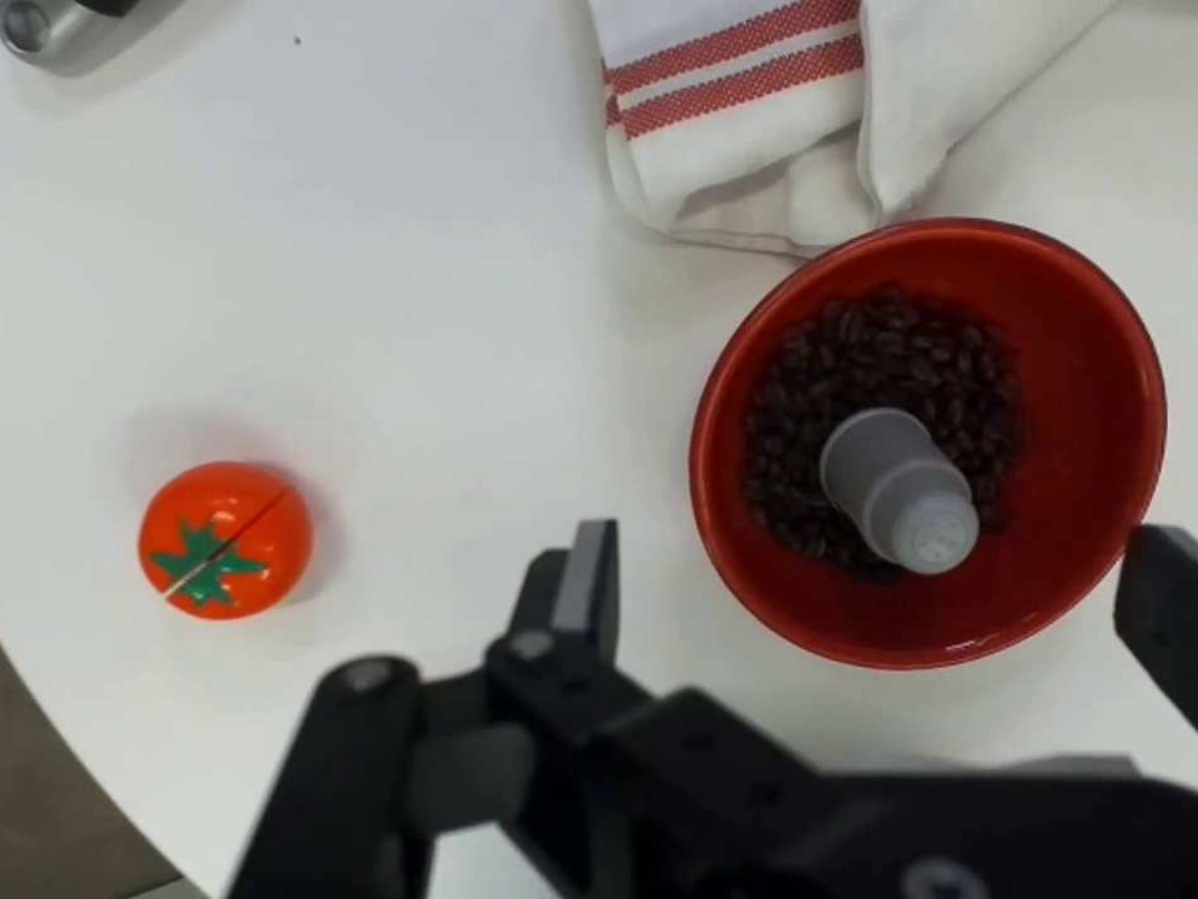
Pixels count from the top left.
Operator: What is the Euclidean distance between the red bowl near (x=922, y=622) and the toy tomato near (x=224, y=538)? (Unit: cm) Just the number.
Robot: 26.0
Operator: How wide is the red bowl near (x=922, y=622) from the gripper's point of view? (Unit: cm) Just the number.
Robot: 16.2
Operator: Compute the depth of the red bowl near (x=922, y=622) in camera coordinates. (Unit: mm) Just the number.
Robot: 354
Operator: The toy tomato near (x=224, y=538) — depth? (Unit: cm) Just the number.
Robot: 32.7
